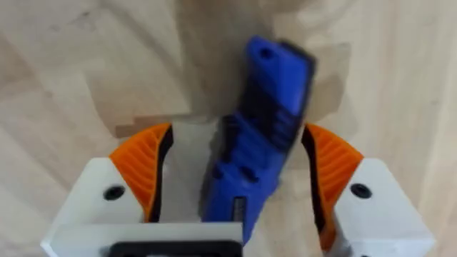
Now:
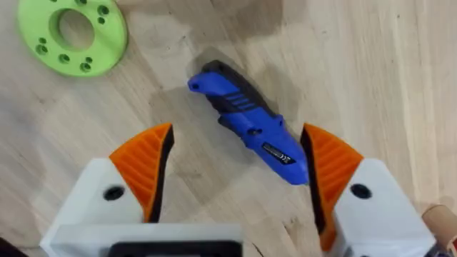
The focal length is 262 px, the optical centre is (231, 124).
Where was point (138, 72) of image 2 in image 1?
[37, 56]
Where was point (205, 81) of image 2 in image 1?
moved
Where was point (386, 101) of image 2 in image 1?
[402, 130]
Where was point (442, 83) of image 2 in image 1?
out of view
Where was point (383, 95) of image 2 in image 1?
[400, 122]
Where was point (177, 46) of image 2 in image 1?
[102, 21]
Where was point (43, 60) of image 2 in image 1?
out of view
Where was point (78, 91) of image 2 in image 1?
out of view
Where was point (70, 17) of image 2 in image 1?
out of view
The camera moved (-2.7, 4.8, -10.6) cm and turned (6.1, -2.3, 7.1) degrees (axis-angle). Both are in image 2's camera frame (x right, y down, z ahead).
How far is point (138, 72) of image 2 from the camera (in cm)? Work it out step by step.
Same point in image 1: (37, 56)
Lens distortion: small
Without the rotation = (37, 56) rotated by (-6.1, 2.3, -7.1) degrees = (51, 109)
Parallax in x = 51 − 138 = -87 px
Pixels from centre = 51 − 231 = -180 px
Depth = (focal length × move right − pixels from centre × move ahead) ÷ parallax = (262 × (-2.7) − (-180) × (-10.6)) ÷ (-87) = (-707.4 − 1908) ÷ (-87) = -2615.4 ÷ (-87) = 30.1 cm
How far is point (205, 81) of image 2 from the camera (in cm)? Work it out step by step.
Same point in image 1: it moved, so can't triangulate
Estimated depth ≈ 27.2 cm
